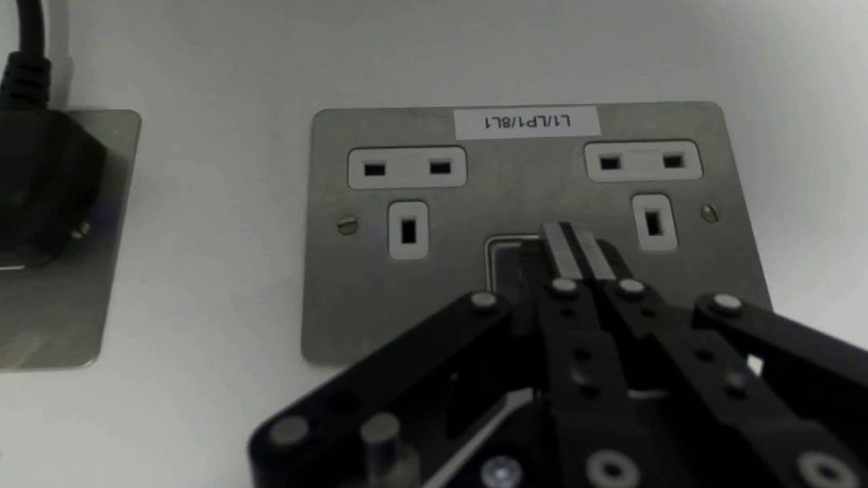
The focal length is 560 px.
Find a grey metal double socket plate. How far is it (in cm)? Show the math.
Location: (529, 180)
Edge pixels: (305, 241), (740, 184)
Apparent size = √((740 - 305)² + (241 - 184)²) = 439 px
Actual size ≈ 14.8 cm
Depth = focal length · actual size / apparent size = 560 · 14.8 / 439 = 18.9 cm
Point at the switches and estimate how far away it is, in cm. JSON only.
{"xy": [505, 267], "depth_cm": 18.0}
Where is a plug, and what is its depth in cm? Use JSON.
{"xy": [16, 185], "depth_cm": 16.0}
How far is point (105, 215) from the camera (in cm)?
18.3
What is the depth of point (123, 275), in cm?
17.6
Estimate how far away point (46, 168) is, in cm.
16.5
